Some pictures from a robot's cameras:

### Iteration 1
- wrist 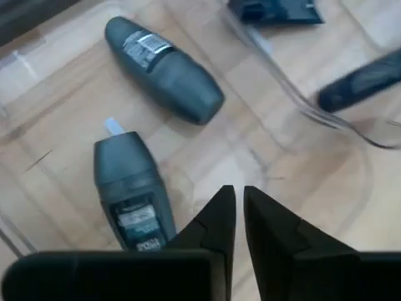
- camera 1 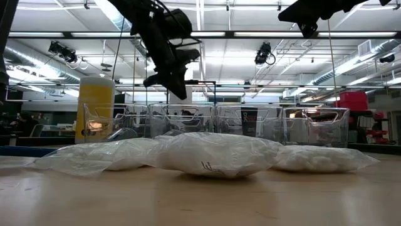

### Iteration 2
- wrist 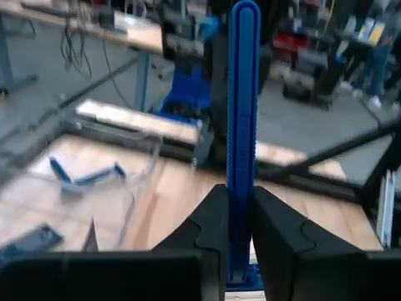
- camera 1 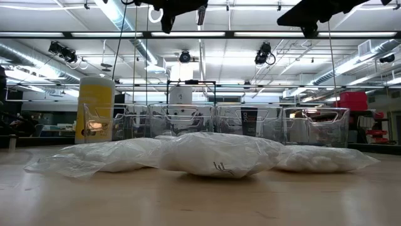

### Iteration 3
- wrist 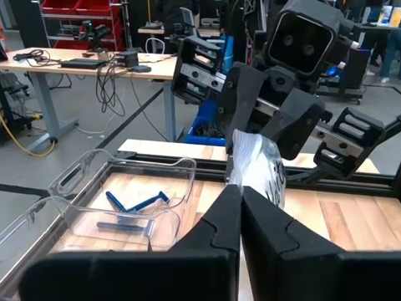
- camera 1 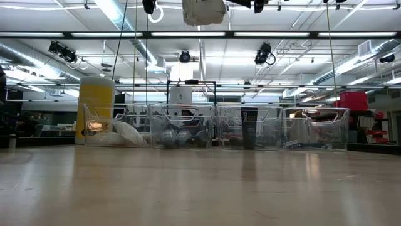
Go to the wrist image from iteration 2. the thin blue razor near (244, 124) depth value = 9.1 cm
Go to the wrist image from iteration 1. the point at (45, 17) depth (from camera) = 23.2 cm
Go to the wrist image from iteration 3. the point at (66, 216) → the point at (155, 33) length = 359.9 cm
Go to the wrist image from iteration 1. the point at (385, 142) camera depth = 27.8 cm
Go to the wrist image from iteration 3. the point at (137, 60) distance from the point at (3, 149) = 154.2 cm
